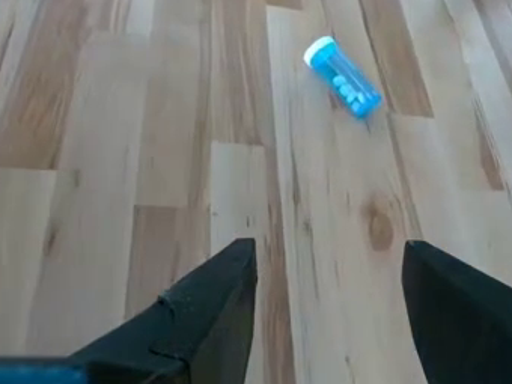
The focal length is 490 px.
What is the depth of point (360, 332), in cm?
28.0
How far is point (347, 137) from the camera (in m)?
0.35
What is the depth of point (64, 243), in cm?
26.0
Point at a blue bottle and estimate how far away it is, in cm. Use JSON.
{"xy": [326, 59], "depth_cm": 36.5}
